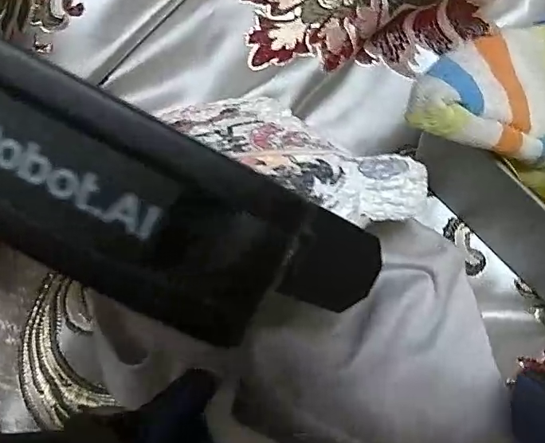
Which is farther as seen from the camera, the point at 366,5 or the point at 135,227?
the point at 366,5

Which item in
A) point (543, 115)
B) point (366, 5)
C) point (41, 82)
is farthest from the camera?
point (366, 5)

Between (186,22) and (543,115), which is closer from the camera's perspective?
(543,115)

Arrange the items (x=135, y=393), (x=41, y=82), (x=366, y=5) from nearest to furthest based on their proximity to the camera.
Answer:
(x=41, y=82) < (x=135, y=393) < (x=366, y=5)

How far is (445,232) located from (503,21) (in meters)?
0.162

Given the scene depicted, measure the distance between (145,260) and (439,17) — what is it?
0.775ft

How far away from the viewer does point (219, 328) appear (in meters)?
0.065

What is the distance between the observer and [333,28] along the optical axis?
0.221 m

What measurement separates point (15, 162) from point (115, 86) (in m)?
0.164

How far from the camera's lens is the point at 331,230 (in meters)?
0.117

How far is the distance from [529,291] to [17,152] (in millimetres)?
178

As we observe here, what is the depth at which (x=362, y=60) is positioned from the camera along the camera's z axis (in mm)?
230

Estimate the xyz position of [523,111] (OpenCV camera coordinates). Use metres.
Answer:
(0.077, -0.035, 0.171)

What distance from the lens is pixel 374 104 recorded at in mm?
232

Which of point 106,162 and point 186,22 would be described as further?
point 186,22

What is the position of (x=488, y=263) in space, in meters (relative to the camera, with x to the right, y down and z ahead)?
(0.075, 0.014, 0.196)

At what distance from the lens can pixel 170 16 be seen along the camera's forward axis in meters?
0.224

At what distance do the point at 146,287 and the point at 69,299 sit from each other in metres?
0.112

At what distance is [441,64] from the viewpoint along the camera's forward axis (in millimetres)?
172

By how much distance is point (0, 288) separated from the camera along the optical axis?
16.7cm

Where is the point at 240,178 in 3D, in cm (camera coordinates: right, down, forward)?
(-0.3, -0.4, 6.2)

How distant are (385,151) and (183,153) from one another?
0.180 meters

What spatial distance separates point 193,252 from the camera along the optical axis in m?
0.063
